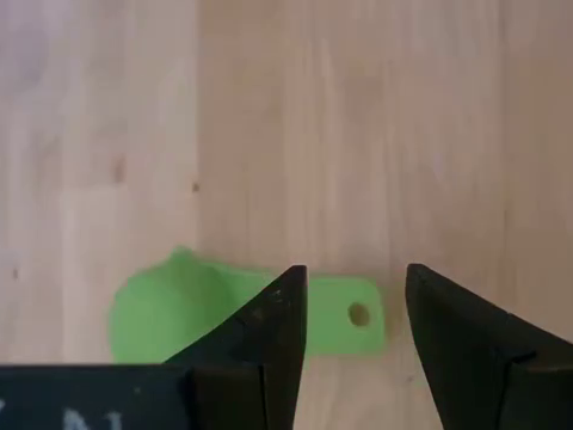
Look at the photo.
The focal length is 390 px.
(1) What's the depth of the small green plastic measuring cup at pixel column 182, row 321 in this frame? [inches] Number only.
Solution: 7
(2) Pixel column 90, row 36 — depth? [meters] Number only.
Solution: 0.24
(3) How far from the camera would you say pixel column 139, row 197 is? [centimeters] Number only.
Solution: 22
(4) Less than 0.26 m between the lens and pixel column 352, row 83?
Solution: yep
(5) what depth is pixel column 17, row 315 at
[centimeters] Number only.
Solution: 25
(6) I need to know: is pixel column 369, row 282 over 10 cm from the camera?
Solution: yep
